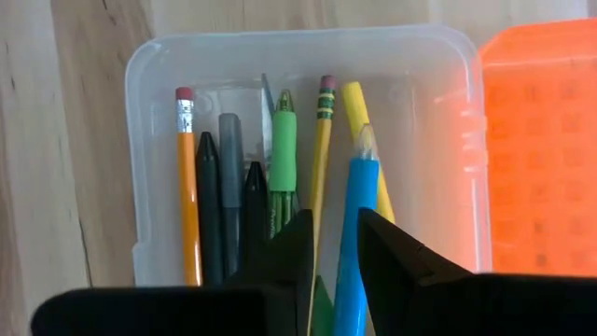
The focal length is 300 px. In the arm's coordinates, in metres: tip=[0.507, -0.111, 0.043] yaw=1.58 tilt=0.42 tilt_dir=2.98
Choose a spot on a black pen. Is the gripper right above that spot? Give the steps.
Black pen: pixel (254, 230)
Spot straight below the gripper: (321, 210)
Gap right in the picture ≈ -0.030 m
Gap up in the picture ≈ -0.008 m
Picture right, in the arm's axes = (cos(yaw), sin(yaw)) = (cos(1.58), sin(1.58)) = (-0.009, 1.000)
Picture up, in the arm's axes = (-sin(yaw), cos(yaw)) = (-1.000, -0.009)
Move = gap right × picture right + gap up × picture up = -0.030 × (-0.009, 1.000) + (-0.008) × (-1.000, -0.009) = (0.008, -0.030) m
New position = tip + move = (0.507, -0.111) + (0.008, -0.030) = (0.515, -0.141) m
Length of the move = √(0.008² + (-0.030)²) = 0.031 m
Lined up (within 0.02 m)? 0.031 ≥ 0.02, so no
